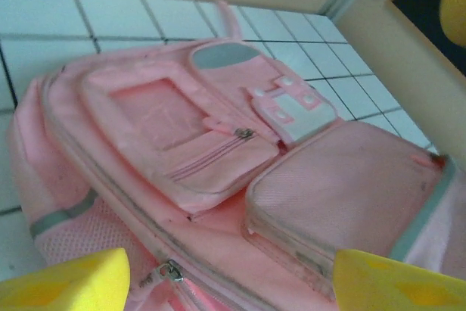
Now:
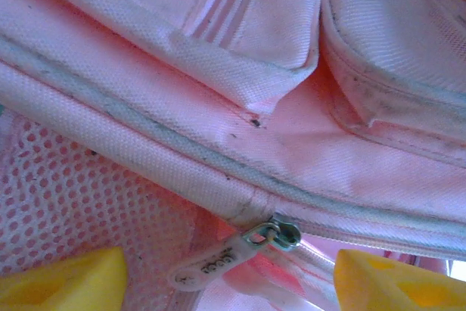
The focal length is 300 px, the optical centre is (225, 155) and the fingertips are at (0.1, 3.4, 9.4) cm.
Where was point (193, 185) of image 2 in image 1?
[140, 235]
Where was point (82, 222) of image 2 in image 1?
[104, 246]
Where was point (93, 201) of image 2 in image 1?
[111, 238]
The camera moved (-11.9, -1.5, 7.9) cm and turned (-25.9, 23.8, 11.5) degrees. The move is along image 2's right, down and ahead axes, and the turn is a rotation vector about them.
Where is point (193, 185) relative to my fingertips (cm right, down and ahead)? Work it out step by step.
Match in image 1: (140, 235)
Lens distortion: small
Without the rotation = (140, 235) rotated by (25.9, -23.8, -11.5) degrees = (-9, 131)
Shift in x = -9 - 193 = -202 px
Pixels from centre = -9 - 225 = -234 px
Depth = (focal length · move right - pixels from centre · move ahead) / shift = (300 · (-11.9) - (-234) · 7.9) / (-202) = (-3570 - (-1848.6)) / (-202) = -1721.4 / (-202) = 8.5 cm
Right of the camera = (x - centre x) · depth / focal length = (193 - 225) · 8.5 / 300 = -0.9 cm
Down from the camera = (y - centre y) · depth / focal length = (185 - 155) · 8.5 / 300 = 0.8 cm
From the fingertips = (right, down, depth) - fingertips = (-0.9, 0.8, 8.5) - (0.1, 3.4, 9.4) = (-1.0, -2.6, -0.9) cm
Between the fingers? no
